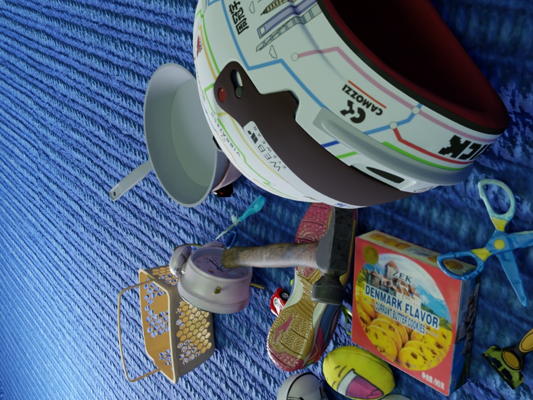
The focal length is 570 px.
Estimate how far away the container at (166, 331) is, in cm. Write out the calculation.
Edges: (167, 266), (167, 377)
Real size ≈ 20.1 cm
Size in the image = 377 - 266 = 111 px
Depth = focal length · real size / size in the image = 570 · 20.1 / 111 = 103.2 cm
